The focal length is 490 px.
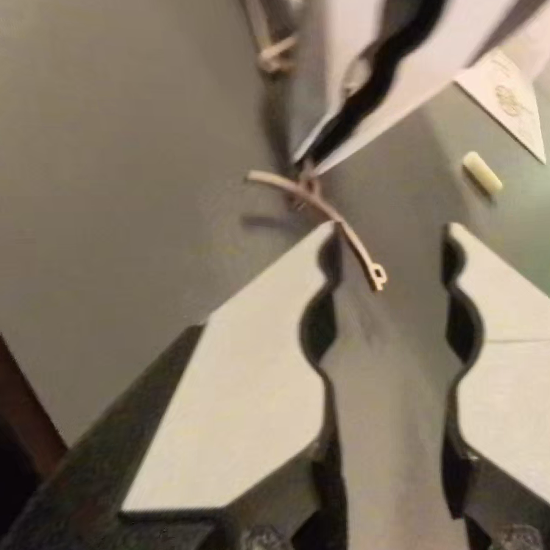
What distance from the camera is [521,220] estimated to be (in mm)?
280

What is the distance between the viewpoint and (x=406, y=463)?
16.6cm

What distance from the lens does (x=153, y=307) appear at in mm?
139

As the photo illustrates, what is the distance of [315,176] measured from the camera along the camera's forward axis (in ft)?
0.597

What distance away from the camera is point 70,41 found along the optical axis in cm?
15.1

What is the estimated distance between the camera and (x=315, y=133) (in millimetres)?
165

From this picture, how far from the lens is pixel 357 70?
224 mm
